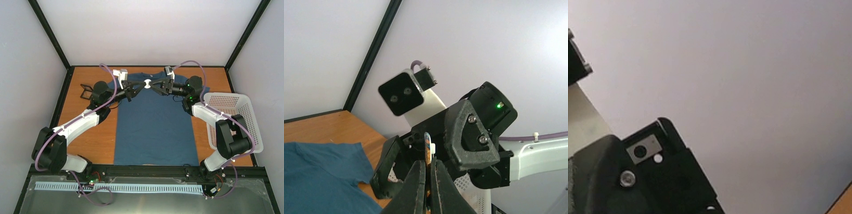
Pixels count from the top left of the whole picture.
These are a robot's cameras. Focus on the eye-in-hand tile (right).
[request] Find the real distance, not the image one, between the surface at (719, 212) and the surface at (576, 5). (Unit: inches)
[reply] The distance from the surface at (719, 212) to the surface at (576, 5) is 22.7 inches.
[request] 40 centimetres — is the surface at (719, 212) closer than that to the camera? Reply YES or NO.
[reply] YES
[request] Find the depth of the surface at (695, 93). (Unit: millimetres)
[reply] Measured from the camera, the surface at (695, 93) is 715 millimetres away.
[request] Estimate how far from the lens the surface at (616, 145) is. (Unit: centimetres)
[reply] The range from the camera to the surface at (616, 145) is 16.4 centimetres.
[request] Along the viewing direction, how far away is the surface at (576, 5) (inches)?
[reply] The estimated depth of the surface at (576, 5) from the camera is 26.7 inches.
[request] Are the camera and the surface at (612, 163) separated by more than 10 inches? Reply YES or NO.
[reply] NO
